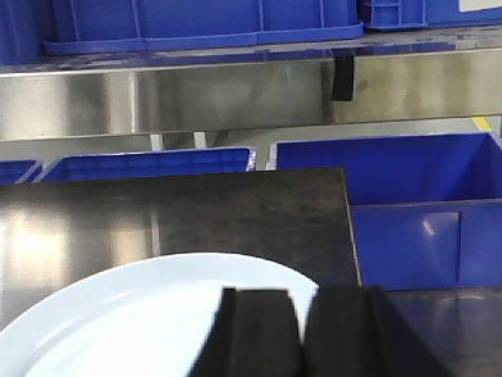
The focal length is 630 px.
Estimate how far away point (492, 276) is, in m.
1.127
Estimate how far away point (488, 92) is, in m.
0.539
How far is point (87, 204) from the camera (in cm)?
53.4
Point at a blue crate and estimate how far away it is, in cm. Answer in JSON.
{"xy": [445, 205], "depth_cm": 106.6}
